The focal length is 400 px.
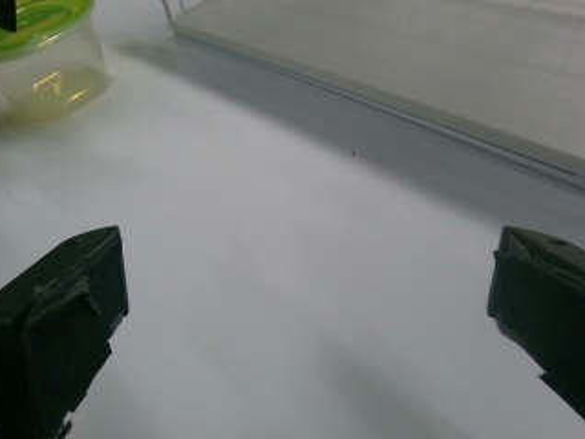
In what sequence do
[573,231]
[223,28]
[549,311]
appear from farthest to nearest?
[223,28], [573,231], [549,311]

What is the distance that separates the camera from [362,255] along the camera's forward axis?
0.19 m

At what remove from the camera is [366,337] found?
161 millimetres

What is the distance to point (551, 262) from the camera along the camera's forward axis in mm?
78

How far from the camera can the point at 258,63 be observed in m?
0.30

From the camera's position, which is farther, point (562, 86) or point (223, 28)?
point (223, 28)

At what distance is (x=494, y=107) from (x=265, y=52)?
15.8 centimetres

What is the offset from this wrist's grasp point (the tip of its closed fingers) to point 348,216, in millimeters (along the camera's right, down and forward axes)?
(25, -8, 88)

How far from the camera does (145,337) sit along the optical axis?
172 millimetres

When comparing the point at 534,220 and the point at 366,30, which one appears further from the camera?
the point at 366,30

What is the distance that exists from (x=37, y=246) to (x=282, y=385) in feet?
0.52

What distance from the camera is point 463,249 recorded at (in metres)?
0.18

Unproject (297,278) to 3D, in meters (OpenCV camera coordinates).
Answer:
(0.002, 0.027, 0.182)

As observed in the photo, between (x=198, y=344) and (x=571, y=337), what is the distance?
0.438 feet

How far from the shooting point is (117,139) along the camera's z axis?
0.876 ft

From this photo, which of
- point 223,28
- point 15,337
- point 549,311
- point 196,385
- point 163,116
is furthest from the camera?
point 223,28

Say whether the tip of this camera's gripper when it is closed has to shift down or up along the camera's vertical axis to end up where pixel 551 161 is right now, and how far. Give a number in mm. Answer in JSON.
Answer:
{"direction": "up", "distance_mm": 34}

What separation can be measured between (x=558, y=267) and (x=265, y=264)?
0.13m

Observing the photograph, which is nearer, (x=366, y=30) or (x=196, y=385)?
(x=196, y=385)

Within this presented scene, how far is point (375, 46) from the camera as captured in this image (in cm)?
27.1

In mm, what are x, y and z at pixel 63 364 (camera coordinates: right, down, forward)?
(-39, 25, 65)

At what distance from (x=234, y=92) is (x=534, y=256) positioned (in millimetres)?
246

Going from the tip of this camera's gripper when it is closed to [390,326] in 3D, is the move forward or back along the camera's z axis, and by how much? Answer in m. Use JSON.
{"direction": "forward", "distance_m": 0.050}

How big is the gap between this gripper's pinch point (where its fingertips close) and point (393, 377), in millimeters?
73

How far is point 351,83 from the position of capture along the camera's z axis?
25.0 centimetres

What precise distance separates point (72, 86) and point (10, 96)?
0.04 meters

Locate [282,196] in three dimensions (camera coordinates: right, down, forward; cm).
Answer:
(-0.6, -1.2, 21.5)
